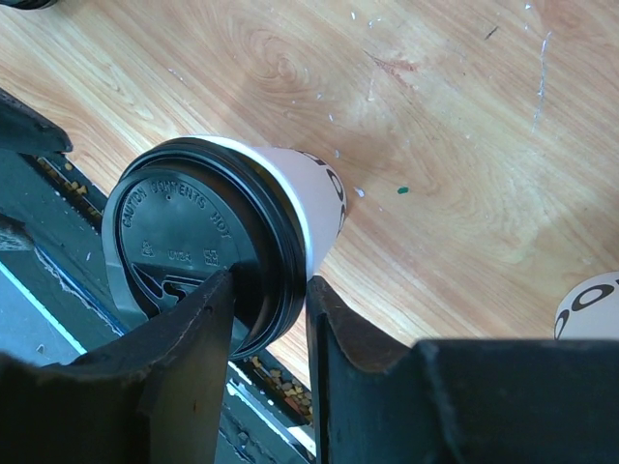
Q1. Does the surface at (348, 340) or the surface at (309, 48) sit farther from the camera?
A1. The surface at (309, 48)

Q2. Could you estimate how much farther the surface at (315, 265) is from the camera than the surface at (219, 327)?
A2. 4.7 cm

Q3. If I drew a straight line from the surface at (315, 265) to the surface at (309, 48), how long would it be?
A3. 13.8 cm

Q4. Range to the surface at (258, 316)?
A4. 14.2 cm

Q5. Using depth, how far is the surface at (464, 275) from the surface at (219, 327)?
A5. 16.8 cm

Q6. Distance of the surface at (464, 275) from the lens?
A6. 24.1 cm

